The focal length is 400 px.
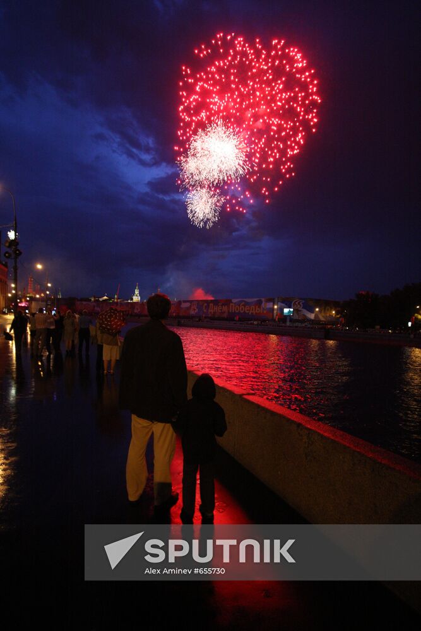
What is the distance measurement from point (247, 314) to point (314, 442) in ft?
177

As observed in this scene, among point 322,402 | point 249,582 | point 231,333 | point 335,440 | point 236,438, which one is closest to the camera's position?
point 249,582

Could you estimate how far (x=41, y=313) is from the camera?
13.6 meters

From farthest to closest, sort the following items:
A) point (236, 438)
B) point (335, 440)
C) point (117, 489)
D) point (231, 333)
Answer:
point (231, 333) > point (236, 438) > point (117, 489) > point (335, 440)

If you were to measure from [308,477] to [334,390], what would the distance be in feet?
26.0

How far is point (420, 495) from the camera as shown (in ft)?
8.48

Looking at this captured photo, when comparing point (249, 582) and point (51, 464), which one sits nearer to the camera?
point (249, 582)

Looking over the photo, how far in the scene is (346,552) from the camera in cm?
304

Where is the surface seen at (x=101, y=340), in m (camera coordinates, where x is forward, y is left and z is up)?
(11.15, 3.05, -0.70)

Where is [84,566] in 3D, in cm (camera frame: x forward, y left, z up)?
(283, 90, -178)

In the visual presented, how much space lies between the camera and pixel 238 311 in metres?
58.6

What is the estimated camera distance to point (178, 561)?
9.55 ft

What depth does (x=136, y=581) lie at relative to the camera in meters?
2.71

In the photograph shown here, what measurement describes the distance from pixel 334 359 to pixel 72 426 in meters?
15.4

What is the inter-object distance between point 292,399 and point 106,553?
7.04m

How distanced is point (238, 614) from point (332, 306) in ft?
193

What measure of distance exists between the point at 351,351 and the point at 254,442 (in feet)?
68.3

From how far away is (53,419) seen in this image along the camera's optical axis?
641 centimetres

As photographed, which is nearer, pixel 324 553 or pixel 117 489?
pixel 324 553

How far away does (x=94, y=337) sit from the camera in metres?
14.8

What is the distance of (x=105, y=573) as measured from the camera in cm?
278

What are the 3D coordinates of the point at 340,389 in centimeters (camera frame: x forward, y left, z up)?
(1119, -365, -208)
